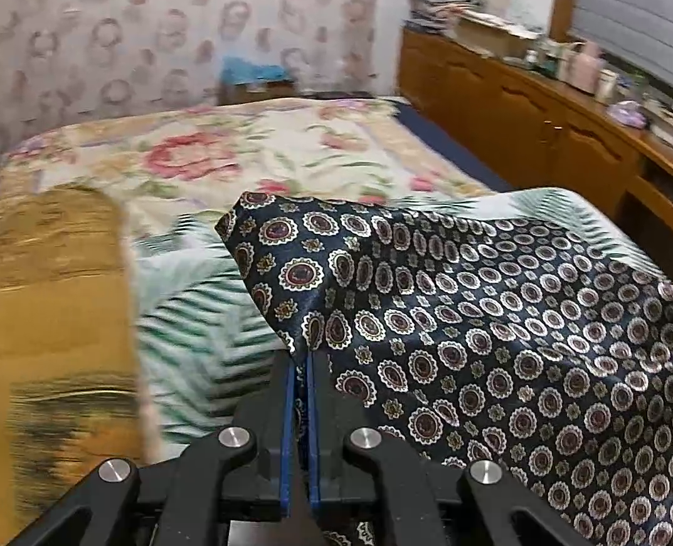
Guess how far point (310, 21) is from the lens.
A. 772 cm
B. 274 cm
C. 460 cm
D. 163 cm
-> D
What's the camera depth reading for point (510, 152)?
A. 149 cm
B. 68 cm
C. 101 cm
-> A
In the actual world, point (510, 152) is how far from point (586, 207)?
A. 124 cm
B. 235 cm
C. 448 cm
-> A
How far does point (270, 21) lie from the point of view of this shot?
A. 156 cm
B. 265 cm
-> A
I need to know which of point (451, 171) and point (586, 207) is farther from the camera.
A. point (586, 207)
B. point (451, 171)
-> B
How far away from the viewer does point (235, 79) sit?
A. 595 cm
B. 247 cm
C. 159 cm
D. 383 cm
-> C
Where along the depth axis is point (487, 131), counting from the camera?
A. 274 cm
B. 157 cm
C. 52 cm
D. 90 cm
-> B
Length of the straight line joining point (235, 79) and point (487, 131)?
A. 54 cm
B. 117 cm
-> B
